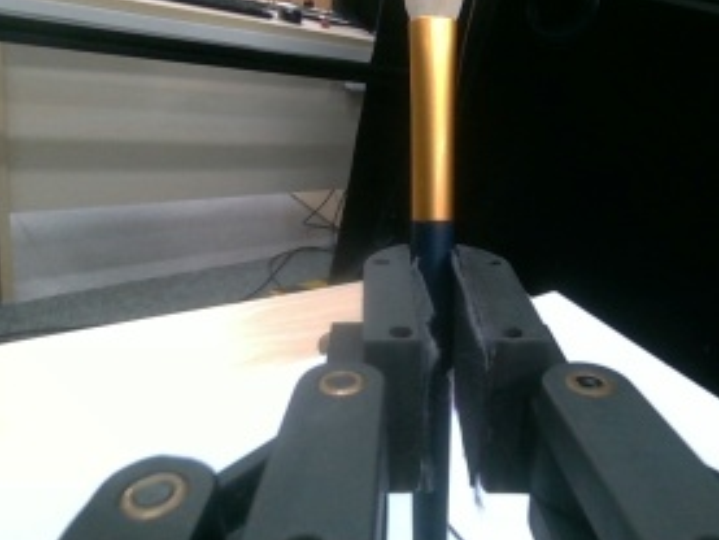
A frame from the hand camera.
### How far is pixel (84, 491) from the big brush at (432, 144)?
0.247 m.

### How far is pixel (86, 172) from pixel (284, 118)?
0.553 m.

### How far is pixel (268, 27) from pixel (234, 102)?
0.225 m.

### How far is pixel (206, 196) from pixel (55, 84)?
0.484 m.

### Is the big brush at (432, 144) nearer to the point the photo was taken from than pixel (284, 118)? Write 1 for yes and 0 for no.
1

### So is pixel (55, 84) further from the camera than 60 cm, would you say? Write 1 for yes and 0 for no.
1

